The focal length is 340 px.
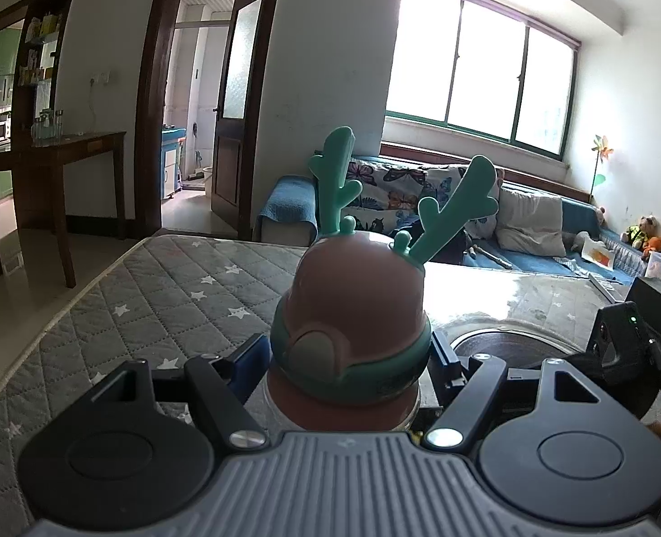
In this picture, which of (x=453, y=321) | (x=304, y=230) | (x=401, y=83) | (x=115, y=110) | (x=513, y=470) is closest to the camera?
(x=513, y=470)

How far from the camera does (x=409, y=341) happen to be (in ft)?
0.395

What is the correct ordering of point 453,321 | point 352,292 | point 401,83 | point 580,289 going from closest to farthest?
point 352,292
point 453,321
point 580,289
point 401,83

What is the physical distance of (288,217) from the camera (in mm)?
1269

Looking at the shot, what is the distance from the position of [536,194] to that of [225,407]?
2259mm

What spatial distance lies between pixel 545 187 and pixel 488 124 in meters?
0.723

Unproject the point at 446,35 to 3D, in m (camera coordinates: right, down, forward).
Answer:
(0.918, -1.896, 2.137)

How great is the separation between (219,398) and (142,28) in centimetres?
238.9

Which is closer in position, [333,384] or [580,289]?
[333,384]

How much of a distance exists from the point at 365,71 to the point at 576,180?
6.790 ft

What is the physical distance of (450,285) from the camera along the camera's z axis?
527mm

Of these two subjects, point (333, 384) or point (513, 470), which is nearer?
point (513, 470)

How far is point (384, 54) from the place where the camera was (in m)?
1.662

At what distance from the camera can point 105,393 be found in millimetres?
67

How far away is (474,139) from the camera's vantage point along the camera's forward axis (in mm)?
2322

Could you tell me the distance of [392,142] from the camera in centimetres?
230.3

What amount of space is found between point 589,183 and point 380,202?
1.957m

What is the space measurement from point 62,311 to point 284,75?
1.811 meters

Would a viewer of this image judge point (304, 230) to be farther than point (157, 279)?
Yes

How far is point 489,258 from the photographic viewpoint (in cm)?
165.5

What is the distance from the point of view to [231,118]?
2.261m

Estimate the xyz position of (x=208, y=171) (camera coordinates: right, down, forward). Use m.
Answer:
(-1.394, -1.093, 3.551)

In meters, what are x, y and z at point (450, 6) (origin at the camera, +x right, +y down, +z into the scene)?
(0.960, -2.170, 2.018)
